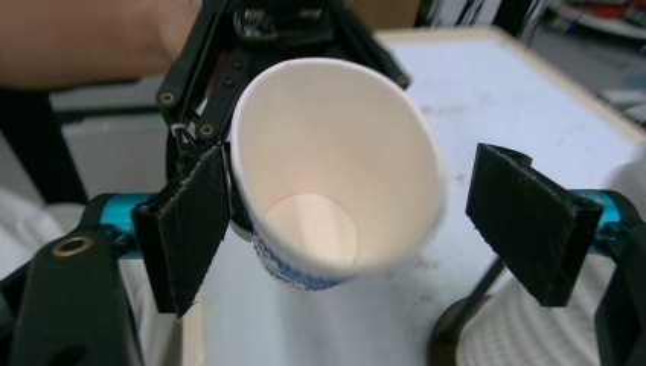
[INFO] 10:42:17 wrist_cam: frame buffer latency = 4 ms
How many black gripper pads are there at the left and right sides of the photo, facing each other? There are two black gripper pads.
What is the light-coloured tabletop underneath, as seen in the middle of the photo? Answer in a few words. Under the paper cup
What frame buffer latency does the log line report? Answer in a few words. 4 ms
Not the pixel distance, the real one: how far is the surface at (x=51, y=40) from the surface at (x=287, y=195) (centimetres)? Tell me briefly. Roughly 25.4 centimetres in a straight line.
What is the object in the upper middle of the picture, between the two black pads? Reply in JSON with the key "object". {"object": "paper cup"}
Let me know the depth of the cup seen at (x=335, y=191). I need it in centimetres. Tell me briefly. I'd estimate 15.5 centimetres.
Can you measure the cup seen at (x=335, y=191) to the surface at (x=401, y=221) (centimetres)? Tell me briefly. They're about 4.2 centimetres apart.
